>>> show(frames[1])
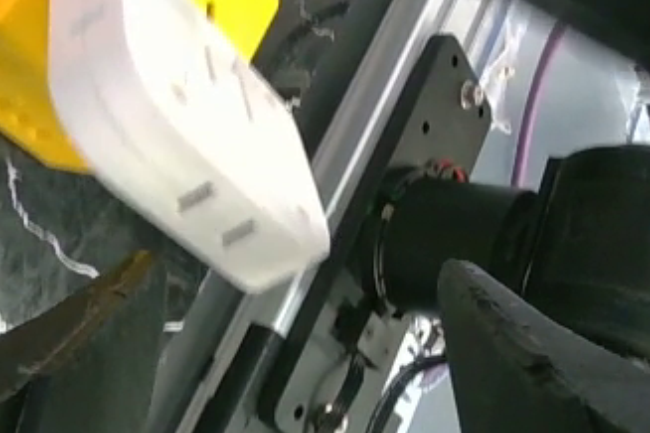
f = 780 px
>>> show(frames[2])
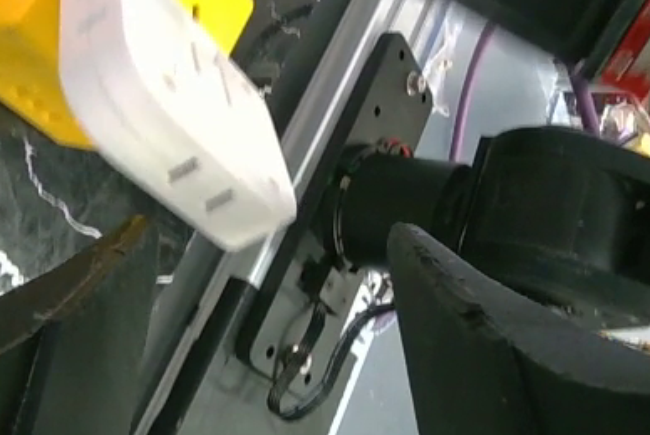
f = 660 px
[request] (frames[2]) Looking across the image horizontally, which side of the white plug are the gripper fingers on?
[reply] right
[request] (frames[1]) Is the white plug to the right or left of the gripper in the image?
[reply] left
